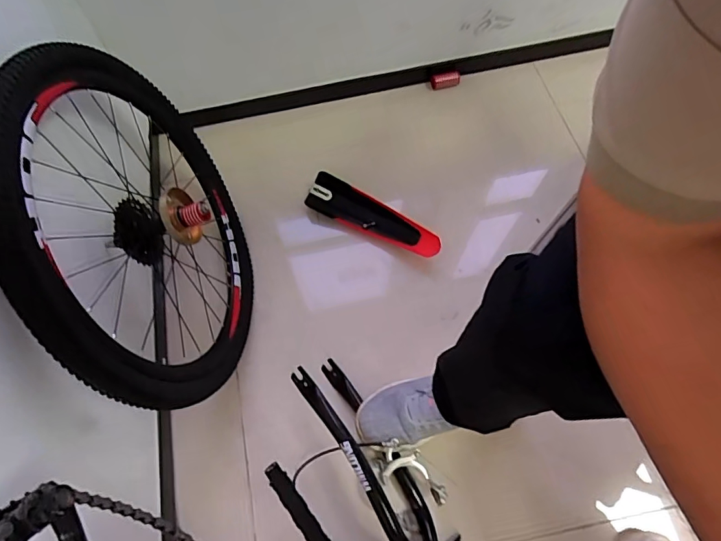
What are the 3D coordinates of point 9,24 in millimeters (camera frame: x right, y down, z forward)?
(-633, -442, 757)

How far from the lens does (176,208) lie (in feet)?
2.125

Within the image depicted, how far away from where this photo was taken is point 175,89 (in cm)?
111.5

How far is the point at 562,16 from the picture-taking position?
1022 mm

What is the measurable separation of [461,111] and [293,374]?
81.7 cm

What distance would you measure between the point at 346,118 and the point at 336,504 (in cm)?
86.1

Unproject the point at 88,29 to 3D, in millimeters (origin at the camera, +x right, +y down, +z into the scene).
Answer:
(-537, -474, 840)

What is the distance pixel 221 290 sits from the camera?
2.659 feet

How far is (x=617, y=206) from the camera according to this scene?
0.264 metres

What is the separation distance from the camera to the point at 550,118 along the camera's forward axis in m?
1.203

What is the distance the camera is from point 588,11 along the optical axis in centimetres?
101.9

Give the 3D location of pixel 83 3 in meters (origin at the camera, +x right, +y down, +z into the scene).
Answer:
(-0.506, -0.486, 0.775)

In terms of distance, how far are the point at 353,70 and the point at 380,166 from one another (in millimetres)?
303

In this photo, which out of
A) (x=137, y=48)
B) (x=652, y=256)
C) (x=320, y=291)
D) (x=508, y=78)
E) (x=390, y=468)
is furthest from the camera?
(x=320, y=291)

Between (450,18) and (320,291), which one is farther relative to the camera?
(320,291)

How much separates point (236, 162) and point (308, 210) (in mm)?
321

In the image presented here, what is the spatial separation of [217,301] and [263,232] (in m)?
1.607

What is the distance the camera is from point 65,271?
2.036ft

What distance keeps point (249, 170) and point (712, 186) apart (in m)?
1.081

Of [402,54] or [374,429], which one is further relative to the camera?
[402,54]

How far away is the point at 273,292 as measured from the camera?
260.2cm

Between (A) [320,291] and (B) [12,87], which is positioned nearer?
(B) [12,87]

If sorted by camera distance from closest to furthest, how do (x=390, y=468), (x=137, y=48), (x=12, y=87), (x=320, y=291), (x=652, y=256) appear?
1. (x=652, y=256)
2. (x=12, y=87)
3. (x=390, y=468)
4. (x=137, y=48)
5. (x=320, y=291)
